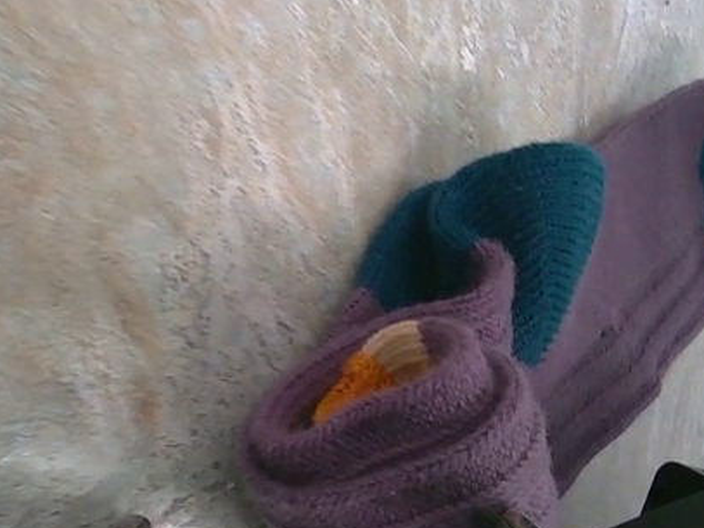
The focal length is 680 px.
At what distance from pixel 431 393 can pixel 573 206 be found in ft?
0.17

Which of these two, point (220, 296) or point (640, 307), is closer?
point (220, 296)

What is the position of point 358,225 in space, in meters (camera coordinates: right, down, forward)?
(0.001, -0.007, 0.126)

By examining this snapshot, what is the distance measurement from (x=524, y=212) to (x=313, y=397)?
52mm

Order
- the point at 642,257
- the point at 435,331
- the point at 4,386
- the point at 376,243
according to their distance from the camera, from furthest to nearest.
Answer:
the point at 642,257 → the point at 376,243 → the point at 435,331 → the point at 4,386

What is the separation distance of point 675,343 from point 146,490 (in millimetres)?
178

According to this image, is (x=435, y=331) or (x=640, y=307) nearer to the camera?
(x=435, y=331)

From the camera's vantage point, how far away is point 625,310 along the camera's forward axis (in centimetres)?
19.1

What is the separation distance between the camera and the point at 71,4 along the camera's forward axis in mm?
87

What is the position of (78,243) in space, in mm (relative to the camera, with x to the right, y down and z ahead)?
(-36, -3, 88)

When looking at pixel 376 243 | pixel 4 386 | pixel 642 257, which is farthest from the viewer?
pixel 642 257

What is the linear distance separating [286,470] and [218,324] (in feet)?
0.08

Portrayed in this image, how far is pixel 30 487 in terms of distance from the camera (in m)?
0.08

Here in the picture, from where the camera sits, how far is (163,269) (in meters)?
0.10

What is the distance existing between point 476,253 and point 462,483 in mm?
44

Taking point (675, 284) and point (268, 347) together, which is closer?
point (268, 347)

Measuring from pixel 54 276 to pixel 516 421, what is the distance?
66 millimetres

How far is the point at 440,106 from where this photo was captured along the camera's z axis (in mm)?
143

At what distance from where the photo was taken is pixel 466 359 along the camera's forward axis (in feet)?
0.32

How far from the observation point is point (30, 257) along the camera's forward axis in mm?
83

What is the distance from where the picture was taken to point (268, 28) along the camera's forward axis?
0.11 m

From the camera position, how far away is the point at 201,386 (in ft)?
0.34

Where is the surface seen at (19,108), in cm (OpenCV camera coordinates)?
(-4.1, -1.9, 8.2)
